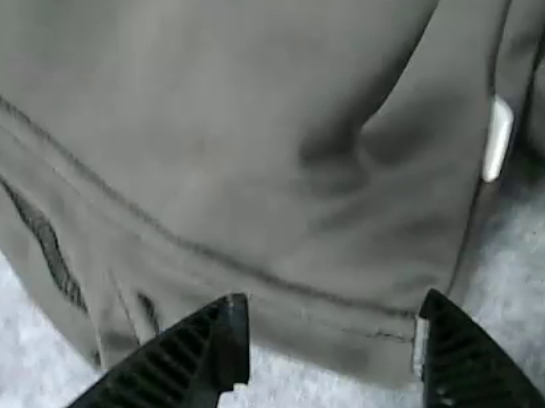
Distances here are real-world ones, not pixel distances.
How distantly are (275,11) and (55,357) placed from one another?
126mm

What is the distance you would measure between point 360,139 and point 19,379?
132 mm

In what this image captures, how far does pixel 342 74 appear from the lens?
0.164 meters

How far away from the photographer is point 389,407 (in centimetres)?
17.3

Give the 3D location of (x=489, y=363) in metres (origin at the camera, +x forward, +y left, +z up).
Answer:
(0.104, -0.037, -0.028)

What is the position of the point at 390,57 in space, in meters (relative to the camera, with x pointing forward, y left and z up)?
(0.162, -0.032, 0.039)

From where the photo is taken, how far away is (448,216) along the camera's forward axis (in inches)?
6.46

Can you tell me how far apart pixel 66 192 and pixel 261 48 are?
0.238 ft

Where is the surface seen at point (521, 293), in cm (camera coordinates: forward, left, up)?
(16.4, -6.7, -2.4)

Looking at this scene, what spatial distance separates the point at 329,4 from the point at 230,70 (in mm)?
33

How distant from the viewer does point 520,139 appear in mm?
166

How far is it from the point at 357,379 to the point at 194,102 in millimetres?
93

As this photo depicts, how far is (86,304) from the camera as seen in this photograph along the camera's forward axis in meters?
0.186

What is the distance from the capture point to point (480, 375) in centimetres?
10.1

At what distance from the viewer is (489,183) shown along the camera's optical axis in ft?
0.538

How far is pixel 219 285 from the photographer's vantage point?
0.563 feet

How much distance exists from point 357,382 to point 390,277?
33 millimetres

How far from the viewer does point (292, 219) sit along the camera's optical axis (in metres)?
0.169
